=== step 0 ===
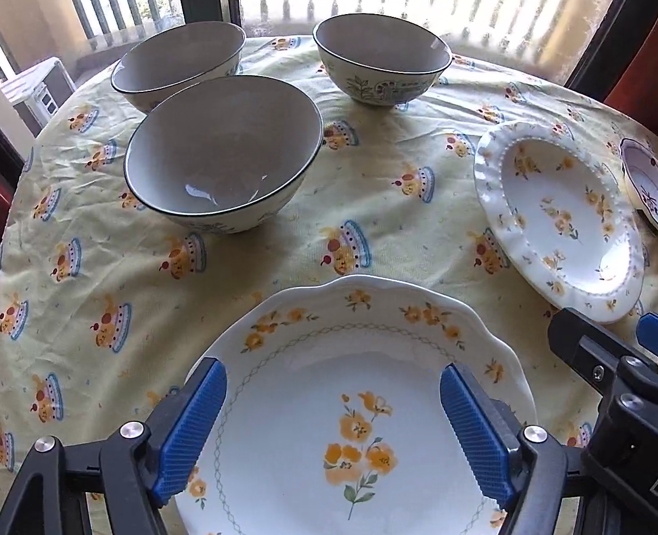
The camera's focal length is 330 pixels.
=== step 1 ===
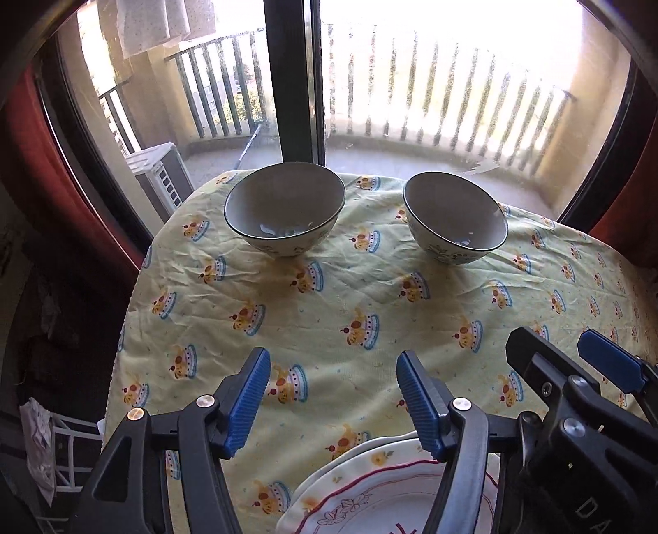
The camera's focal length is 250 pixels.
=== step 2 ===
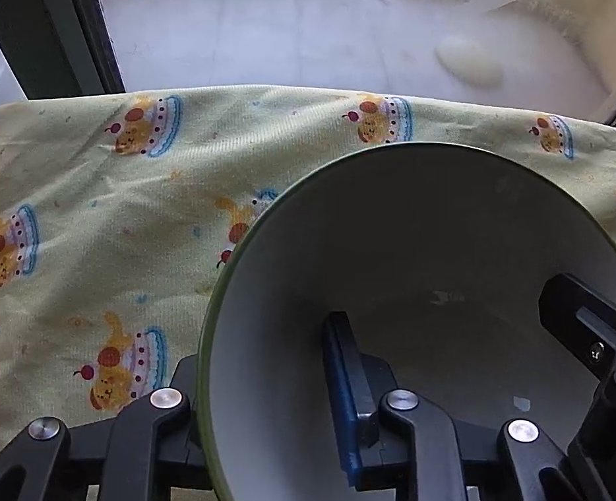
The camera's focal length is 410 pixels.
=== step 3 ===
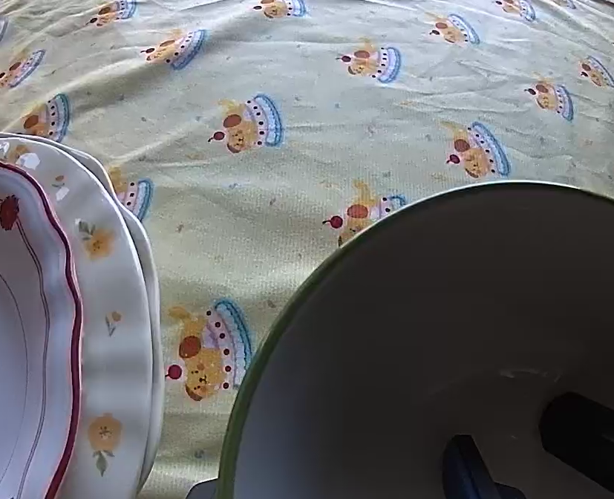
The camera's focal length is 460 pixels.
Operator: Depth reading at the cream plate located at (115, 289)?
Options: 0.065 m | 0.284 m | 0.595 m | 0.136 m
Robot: 0.136 m
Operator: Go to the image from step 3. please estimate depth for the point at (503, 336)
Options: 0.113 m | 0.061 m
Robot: 0.113 m
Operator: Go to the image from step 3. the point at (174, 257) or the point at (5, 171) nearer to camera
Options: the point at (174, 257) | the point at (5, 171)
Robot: the point at (5, 171)
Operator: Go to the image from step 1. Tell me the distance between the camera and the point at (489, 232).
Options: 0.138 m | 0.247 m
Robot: 0.247 m
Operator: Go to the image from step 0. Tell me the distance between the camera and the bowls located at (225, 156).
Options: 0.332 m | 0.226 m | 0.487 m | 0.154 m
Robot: 0.226 m
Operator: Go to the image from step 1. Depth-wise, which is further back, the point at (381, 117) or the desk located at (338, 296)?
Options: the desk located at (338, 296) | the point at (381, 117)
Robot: the point at (381, 117)
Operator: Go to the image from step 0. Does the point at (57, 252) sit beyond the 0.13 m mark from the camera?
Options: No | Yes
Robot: Yes
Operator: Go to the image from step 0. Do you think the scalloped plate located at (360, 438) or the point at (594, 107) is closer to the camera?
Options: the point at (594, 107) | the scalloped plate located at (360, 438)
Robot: the scalloped plate located at (360, 438)
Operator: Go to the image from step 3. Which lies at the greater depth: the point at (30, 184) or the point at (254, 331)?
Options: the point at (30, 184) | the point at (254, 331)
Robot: the point at (254, 331)
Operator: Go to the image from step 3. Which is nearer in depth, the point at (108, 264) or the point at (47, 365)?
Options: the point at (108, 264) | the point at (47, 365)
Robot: the point at (47, 365)
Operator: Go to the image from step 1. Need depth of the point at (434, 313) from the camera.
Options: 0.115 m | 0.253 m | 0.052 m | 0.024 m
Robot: 0.253 m
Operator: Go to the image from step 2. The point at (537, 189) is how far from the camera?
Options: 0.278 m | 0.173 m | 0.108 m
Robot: 0.108 m
